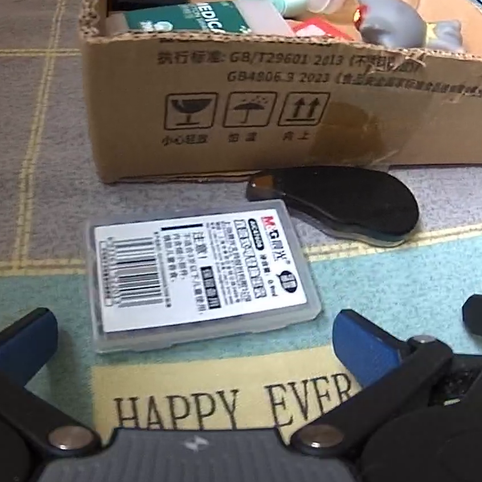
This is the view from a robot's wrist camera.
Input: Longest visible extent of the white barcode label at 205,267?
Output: 7.8 centimeters
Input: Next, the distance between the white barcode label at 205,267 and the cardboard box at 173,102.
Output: 6.4 centimeters
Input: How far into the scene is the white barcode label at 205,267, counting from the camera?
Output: 16.4 centimeters
